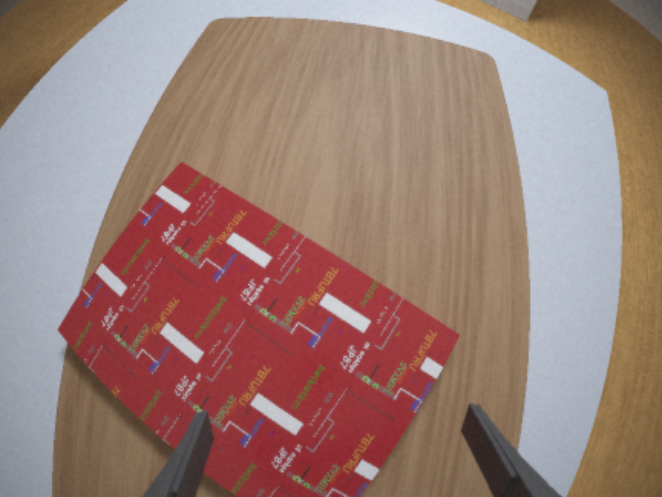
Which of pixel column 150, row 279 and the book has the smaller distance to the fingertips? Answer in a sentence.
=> Between pixel column 150, row 279 and the book, my fingertips are closest to the book.
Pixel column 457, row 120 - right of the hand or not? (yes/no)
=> yes
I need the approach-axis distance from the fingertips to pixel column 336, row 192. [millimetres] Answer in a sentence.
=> Looking down the gripper's axis, the fingertips are behind pixel column 336, row 192 by 140 millimeters.
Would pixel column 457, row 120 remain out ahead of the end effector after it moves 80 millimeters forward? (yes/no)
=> yes
